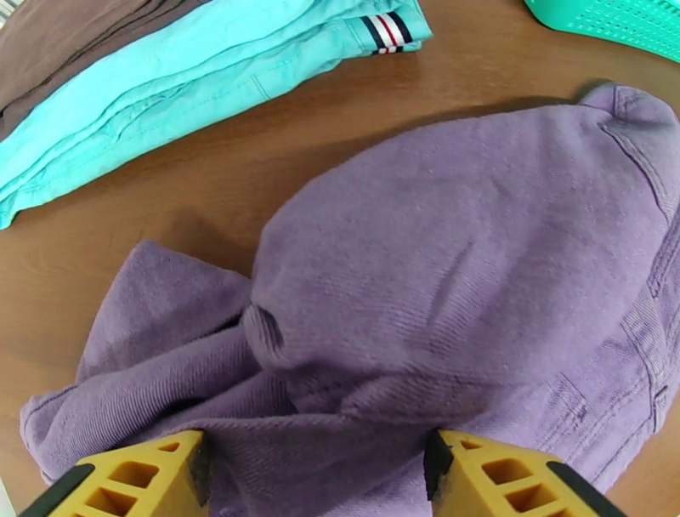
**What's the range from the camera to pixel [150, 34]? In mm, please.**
164 mm

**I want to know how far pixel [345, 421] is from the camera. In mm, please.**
86 mm

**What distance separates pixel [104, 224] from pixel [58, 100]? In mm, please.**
107 mm

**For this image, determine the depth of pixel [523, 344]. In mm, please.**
86 mm

